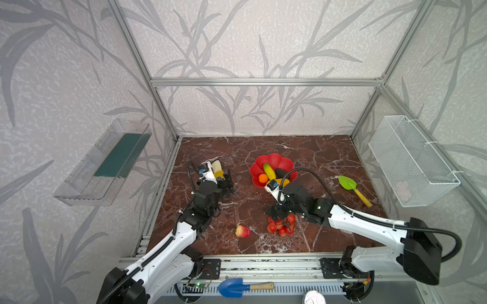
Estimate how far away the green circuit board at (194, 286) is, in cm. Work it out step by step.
Endpoints: (182, 286), (206, 286)
True span ≈ 9.0 cm
Apparent span = 206 - 182 = 24 px
Focal length ≈ 190 px
Depth = focal length * true span / apparent span = 190 * 9.0 / 24 = 71.2 cm
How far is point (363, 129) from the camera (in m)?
1.18
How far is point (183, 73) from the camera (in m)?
0.95
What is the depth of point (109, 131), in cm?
71.9
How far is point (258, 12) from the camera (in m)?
0.75
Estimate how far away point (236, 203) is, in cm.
94.4
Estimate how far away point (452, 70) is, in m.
0.65
